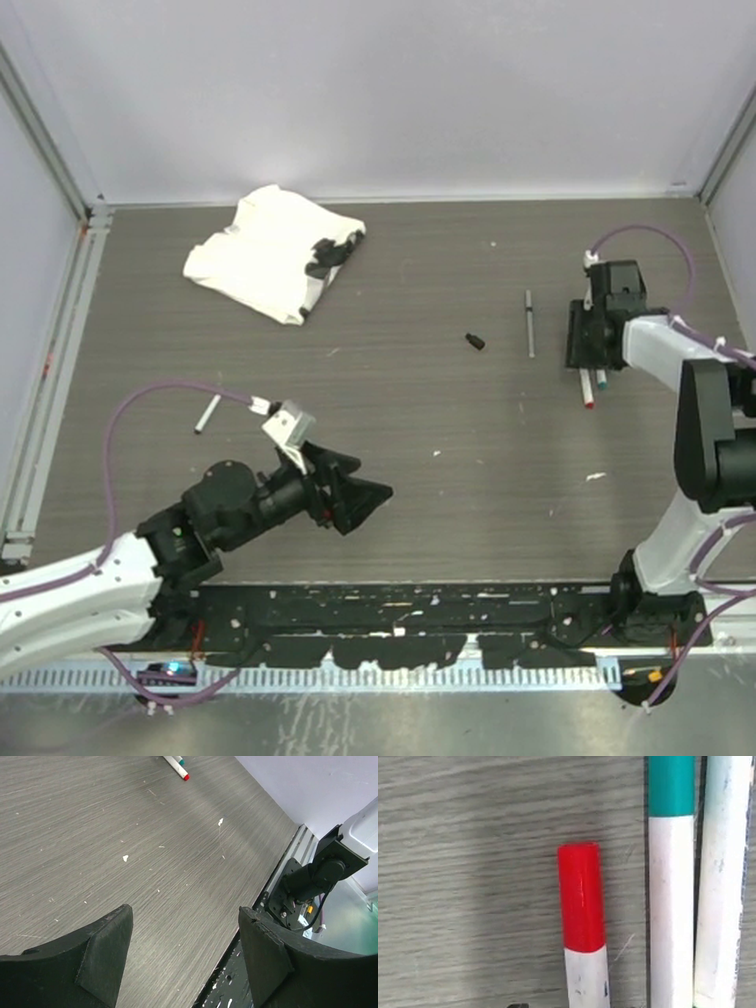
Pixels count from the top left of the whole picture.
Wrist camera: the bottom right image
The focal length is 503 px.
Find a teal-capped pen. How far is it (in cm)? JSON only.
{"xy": [672, 893], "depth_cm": 14.2}
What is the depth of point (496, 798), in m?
0.142
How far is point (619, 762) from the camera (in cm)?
13.9
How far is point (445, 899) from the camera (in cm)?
15.0
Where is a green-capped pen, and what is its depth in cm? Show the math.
Position in the image: (725, 858)
Opposite edges: (700, 849), (746, 852)
Apparent span = √((746 - 700)² + (852 - 849)²) = 46 px
True span ≈ 1.3 cm
Distance from the camera = focal length × true span / apparent span = 503 × 1.3 / 46 = 14.2 cm
